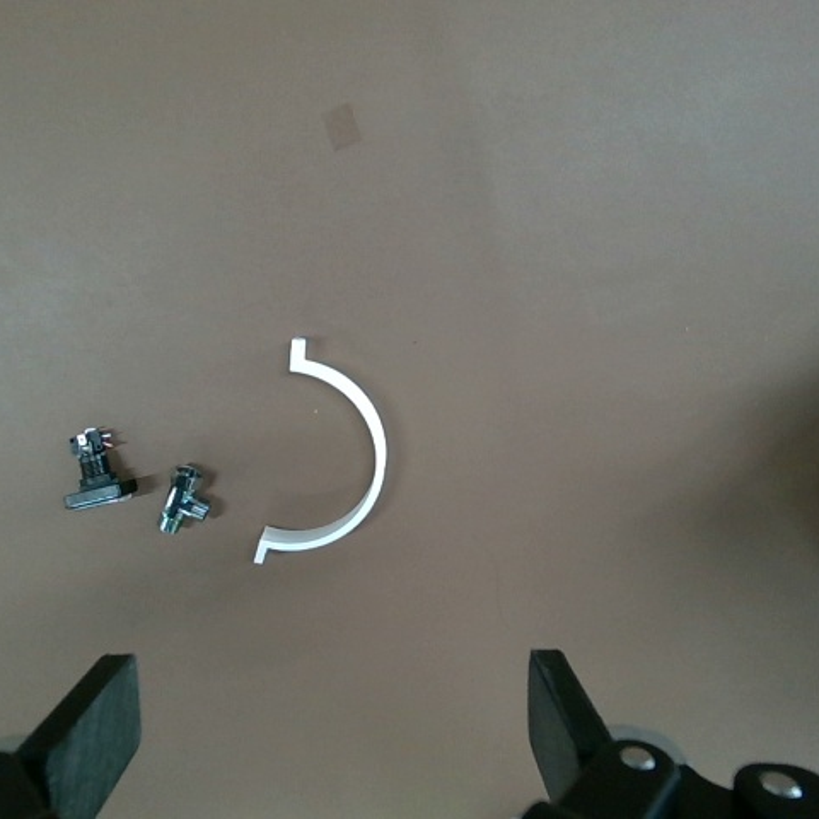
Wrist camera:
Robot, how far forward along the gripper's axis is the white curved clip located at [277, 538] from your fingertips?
Approximately 15.4 inches
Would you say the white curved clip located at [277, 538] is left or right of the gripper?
Left
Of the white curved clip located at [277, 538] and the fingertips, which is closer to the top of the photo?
The white curved clip located at [277, 538]
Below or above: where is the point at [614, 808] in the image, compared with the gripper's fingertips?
Below
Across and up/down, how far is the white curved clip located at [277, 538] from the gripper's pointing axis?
Left by 3.0 inches, down by 3.0 inches
